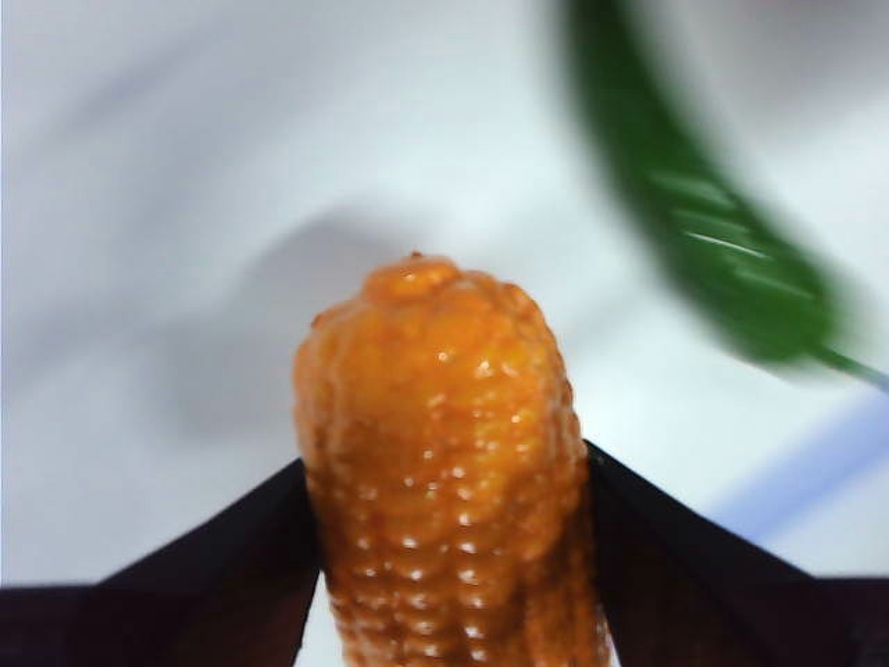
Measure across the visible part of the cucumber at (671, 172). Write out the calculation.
Actual span ≈ 12.1 cm
Endpoints: (565, 26), (810, 362)
Apparent span = √((810 − 565)² + (362 − 26)²) = 416 px
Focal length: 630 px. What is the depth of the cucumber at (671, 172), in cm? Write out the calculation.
Distance from the camera = focal length × actual span / apparent span = 630 × 12.1 / 416 = 18.3 cm
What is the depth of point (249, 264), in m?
0.164
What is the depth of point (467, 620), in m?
0.095
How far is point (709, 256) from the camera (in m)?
0.174
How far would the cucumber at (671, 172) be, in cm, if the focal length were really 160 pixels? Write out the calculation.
Distance from the camera = focal length × actual span / apparent span = 160 × 12.1 / 416 = 4.7 cm
